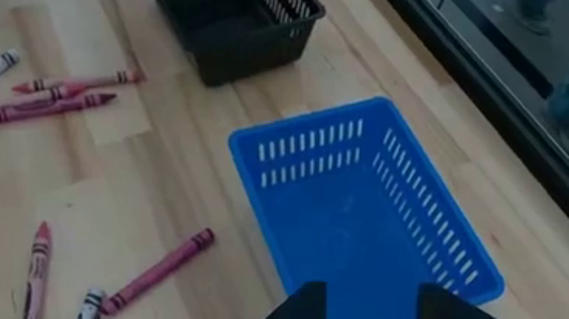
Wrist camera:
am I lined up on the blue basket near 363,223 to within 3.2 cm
no

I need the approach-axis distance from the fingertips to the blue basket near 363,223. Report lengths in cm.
approx. 23.2 cm

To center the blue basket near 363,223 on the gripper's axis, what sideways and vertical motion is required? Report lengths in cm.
1.3 cm right; 7.2 cm down

